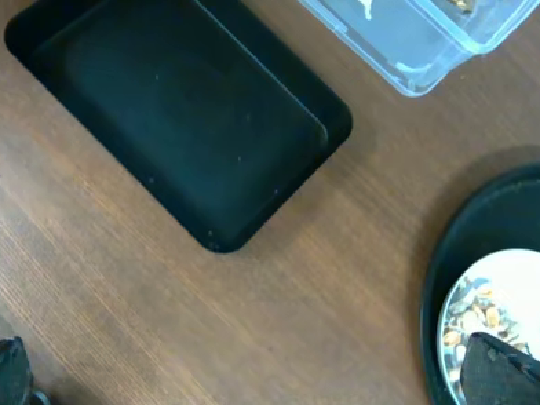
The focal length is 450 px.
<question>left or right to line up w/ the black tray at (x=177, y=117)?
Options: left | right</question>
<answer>left</answer>
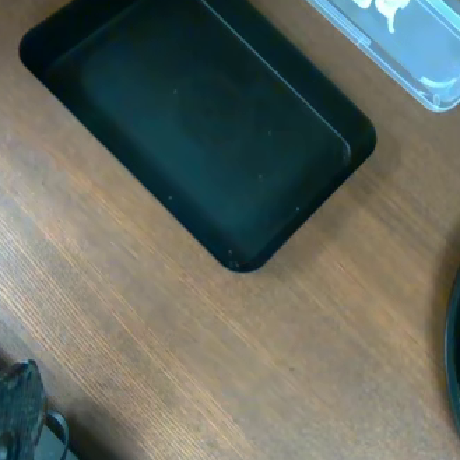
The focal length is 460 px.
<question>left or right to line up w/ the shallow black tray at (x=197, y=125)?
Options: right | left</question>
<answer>left</answer>
